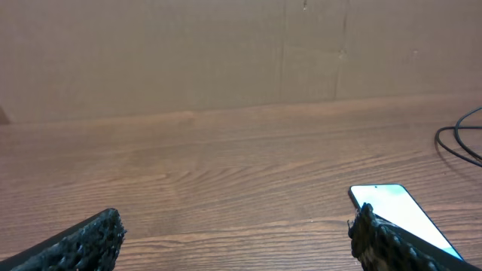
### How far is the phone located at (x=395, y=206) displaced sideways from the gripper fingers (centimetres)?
Right by 20 centimetres

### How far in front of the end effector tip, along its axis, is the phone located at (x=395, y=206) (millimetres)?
166 millimetres

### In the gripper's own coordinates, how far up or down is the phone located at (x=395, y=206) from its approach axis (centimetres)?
Down by 14 centimetres

